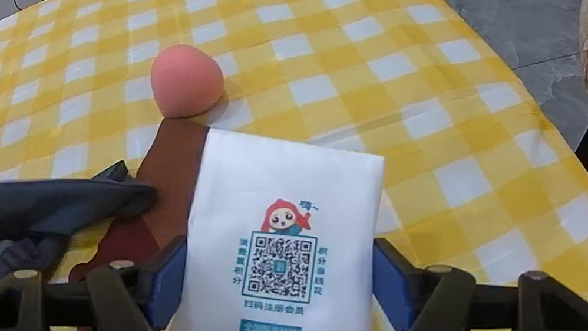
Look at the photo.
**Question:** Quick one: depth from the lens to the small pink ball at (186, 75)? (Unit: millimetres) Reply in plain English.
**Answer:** From where the picture was taken, the small pink ball at (186, 75) is about 278 millimetres away.

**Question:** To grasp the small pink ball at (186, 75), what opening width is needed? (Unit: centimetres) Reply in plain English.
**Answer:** The true width of the small pink ball at (186, 75) is 4.9 centimetres.

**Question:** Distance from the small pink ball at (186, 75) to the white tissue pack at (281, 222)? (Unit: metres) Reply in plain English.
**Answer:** As the crow flies, the white tissue pack at (281, 222) to the small pink ball at (186, 75) is 0.181 metres.

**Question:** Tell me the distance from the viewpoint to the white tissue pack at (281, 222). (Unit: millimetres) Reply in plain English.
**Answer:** The white tissue pack at (281, 222) lies at roughly 120 millimetres from the camera.

